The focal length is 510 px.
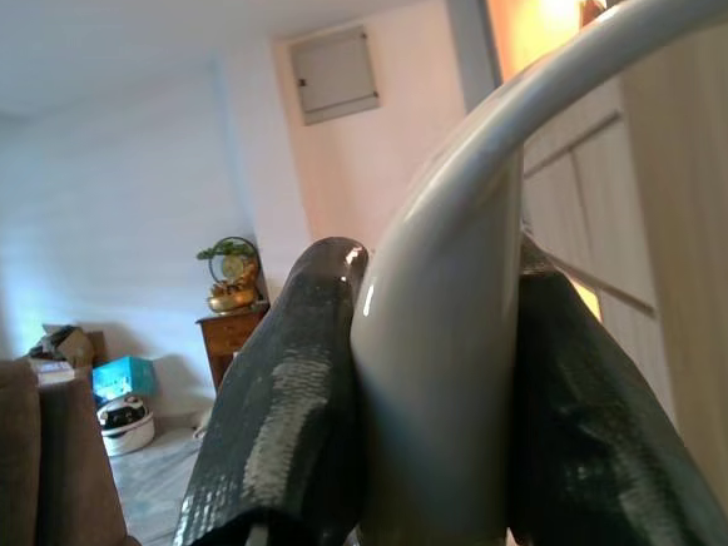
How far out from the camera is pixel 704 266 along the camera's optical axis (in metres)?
0.772

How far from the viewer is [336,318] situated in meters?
0.064

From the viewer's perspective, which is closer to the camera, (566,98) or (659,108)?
(566,98)

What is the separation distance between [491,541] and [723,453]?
3.142ft

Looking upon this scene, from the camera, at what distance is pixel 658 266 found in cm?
80.9

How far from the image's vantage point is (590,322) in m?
0.068

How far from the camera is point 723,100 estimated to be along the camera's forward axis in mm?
734

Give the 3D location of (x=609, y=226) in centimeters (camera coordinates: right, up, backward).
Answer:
(49.9, 9.6, -103.0)

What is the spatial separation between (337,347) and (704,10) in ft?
0.213

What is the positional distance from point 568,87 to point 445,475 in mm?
52

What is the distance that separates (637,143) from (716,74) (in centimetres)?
13.5

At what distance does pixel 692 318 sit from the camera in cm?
78.6

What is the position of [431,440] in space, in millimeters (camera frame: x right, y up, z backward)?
(8, -20, -62)

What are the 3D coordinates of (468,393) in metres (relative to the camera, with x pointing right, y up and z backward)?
(0.012, -0.014, -0.060)

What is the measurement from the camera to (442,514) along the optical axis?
6.5 centimetres

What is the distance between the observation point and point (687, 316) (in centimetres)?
78.7

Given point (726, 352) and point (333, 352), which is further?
point (726, 352)

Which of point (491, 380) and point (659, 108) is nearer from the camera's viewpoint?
point (491, 380)

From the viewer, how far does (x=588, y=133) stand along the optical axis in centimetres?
103.9

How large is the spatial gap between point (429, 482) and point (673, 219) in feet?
2.805
